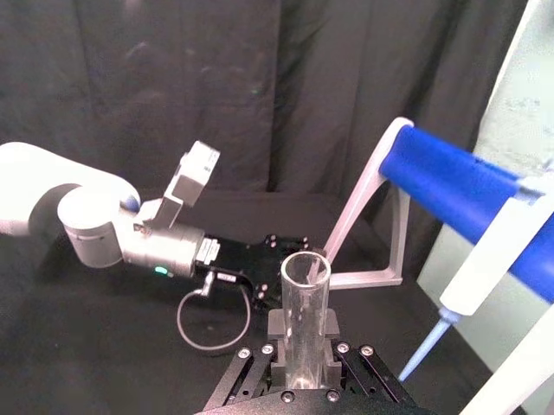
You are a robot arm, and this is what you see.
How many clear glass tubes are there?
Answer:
There is one clear glass tube.
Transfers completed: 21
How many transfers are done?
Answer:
21 transfers are done.
The point at (x=190, y=348) — depth?
Answer:
It's roughly 16.3 inches from the lens.
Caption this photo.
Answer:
A lab robot setup with a clear glass tube in front of a dark curtain.
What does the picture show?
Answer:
A black gripper is at the bottom by an upright clear glass tube, with a white and silver robot arm on the left and a blue cylinder with white parts on the right.
